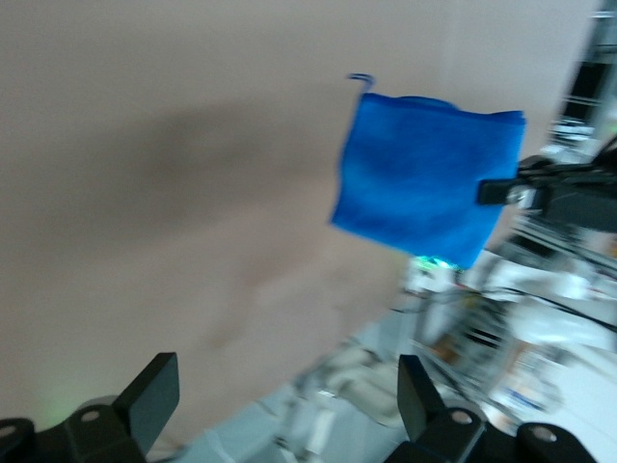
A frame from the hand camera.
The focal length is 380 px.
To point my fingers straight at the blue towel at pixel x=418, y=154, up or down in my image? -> Up.
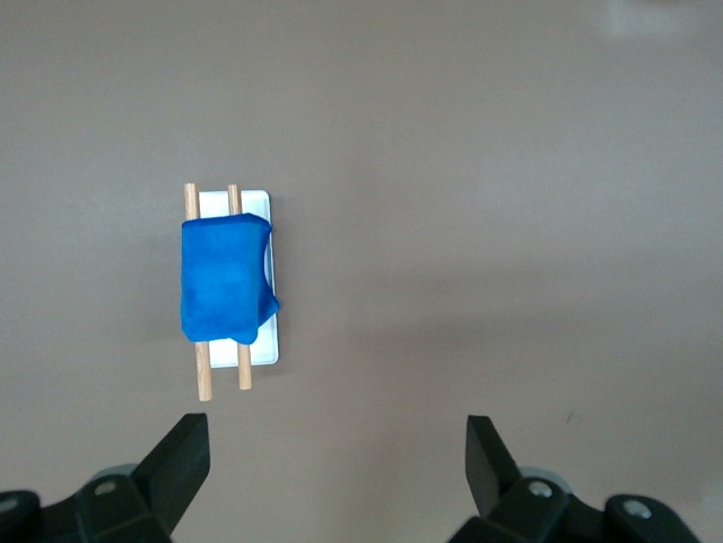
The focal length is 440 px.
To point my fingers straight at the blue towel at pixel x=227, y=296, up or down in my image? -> Up.
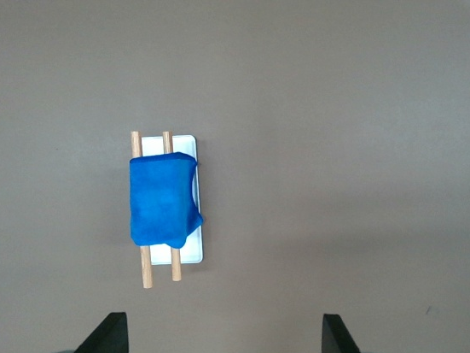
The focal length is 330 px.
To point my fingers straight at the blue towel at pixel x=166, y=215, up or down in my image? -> Up.
